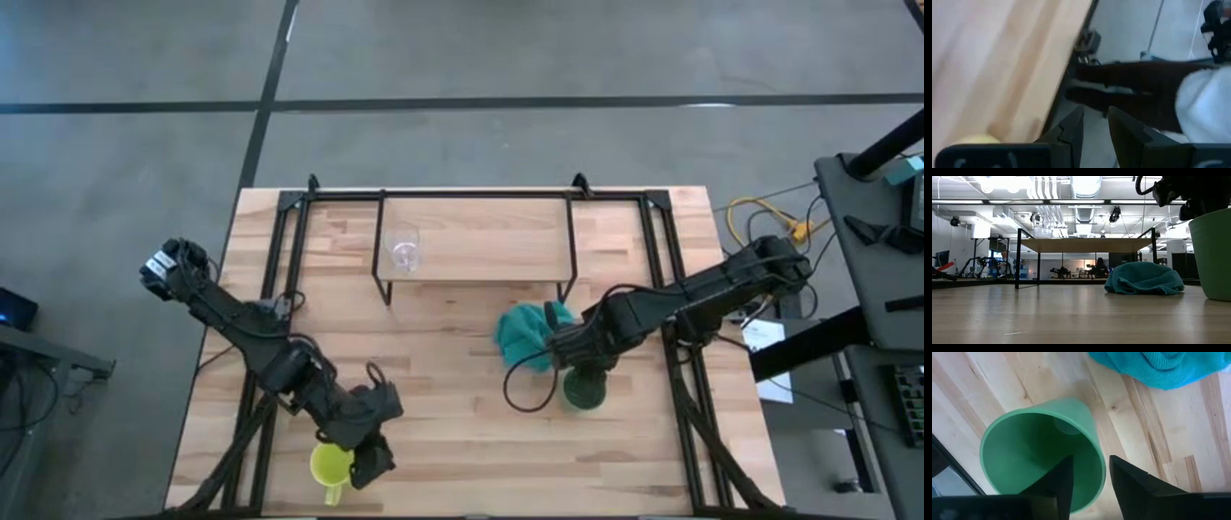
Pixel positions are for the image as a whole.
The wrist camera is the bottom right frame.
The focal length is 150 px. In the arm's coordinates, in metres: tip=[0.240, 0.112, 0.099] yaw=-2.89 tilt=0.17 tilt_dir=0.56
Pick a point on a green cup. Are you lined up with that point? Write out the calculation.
Green cup: at (1025, 454)
Where the gripper would land: (1101, 417)
Gap right in the image ≈ -0.071 m
Gap up in the image ≈ -0.018 m
Image right, in the arm's axes = (cos(yaw), sin(yaw)) = (cos(-2.89), sin(-2.89)) = (-0.969, -0.249)
Image up, in the arm's axes = (-sin(yaw), cos(yaw)) = (0.249, -0.969)
Move = gap right * image right + gap up * image up = -0.071 * (-0.969, -0.249) + (-0.018) * (0.249, -0.969) = (0.064, 0.035) m
New position = tip + move = (0.240, 0.112) + (0.064, 0.035) = (0.304, 0.147) m
Distance to move = sqrt(0.064^2 + 0.035^2) = 0.073 m
Lined up (within 0.02 m)? 0.073 >= 0.02, so no
